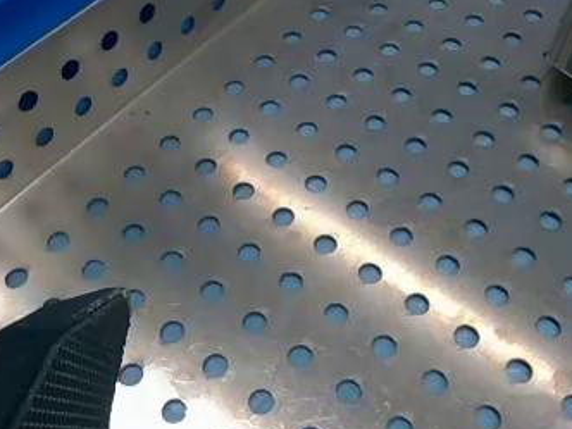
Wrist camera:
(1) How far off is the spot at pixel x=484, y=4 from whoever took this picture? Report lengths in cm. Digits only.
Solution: 26.7
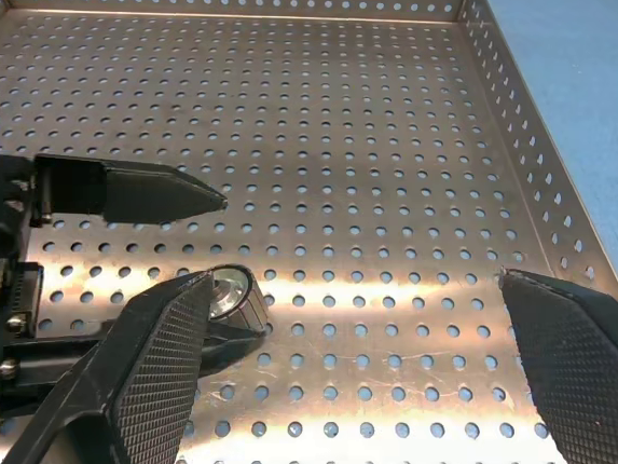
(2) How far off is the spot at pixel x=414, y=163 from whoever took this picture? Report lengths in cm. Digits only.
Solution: 32.2
